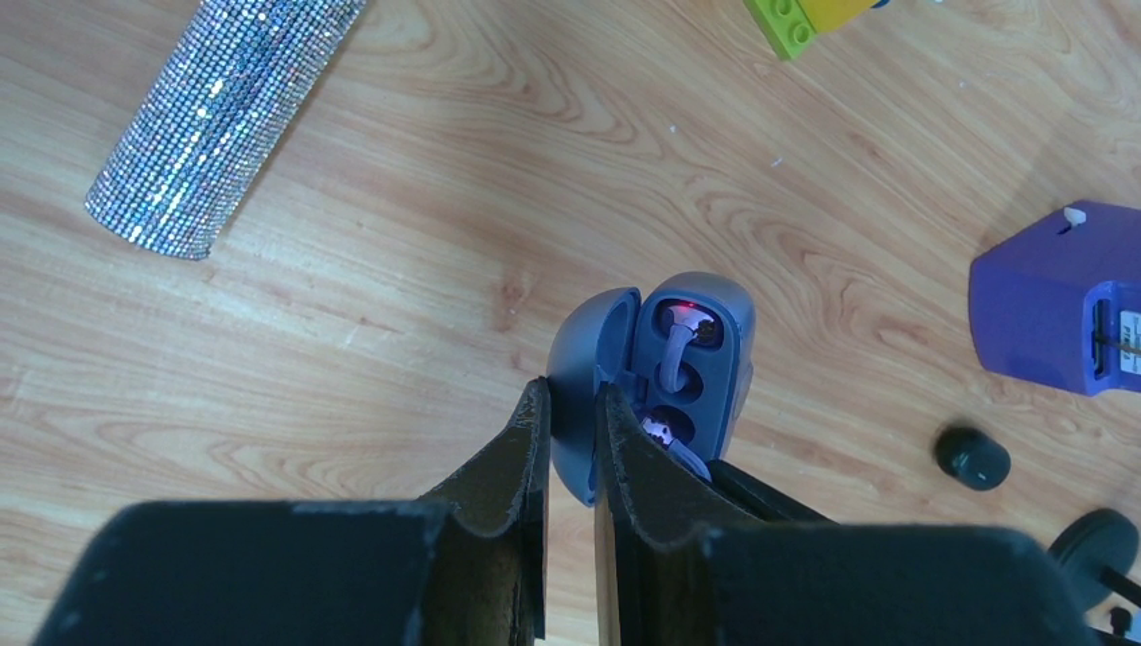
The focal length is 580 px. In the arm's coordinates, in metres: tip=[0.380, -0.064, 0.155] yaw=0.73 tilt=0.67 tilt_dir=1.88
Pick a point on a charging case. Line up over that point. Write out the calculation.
Charging case: at (711, 323)
Going straight down, the gripper lands at: (484, 280)
Offset right in the image ≈ 0.028 m
Offset up in the image ≈ 0.022 m (measured parallel to the ground, though from here the point appears below the landing spot)
Image right, in the arm's axes = (cos(yaw), sin(yaw)) = (cos(0.73), sin(0.73)) = (0.745, 0.667)
Image up, in the arm's axes = (-sin(yaw), cos(yaw)) = (-0.667, 0.745)
Move = offset right × image right + offset up × image up = 0.028 × (0.745, 0.667) + 0.022 × (-0.667, 0.745) = (0.006, 0.035) m
Target = tip + move = (0.380, -0.064) + (0.006, 0.035) = (0.386, -0.029) m
Length of the move = √(0.006² + 0.035²) = 0.036 m
Already lined up (within 0.02 m)? 0.036 ≥ 0.02, so no
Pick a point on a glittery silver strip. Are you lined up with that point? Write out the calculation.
Glittery silver strip: at (221, 115)
Going straight down, the gripper lands at: (484, 280)
Offset right in the image ≈ -0.095 m
Offset up in the image ≈ 0.071 m
Image right, in the arm's axes = (cos(yaw), sin(yaw)) = (cos(0.73), sin(0.73)) = (0.745, 0.667)
Image up, in the arm's axes = (-sin(yaw), cos(yaw)) = (-0.667, 0.745)
Move = offset right × image right + offset up × image up = -0.095 × (0.745, 0.667) + 0.071 × (-0.667, 0.745) = (-0.118, -0.010) m
Target = tip + move = (0.380, -0.064) + (-0.118, -0.010) = (0.262, -0.074) m
Length of the move = √((-0.118)² + (-0.010)²) = 0.118 m
Lined up (within 0.02 m)? 0.118 ≥ 0.02, so no
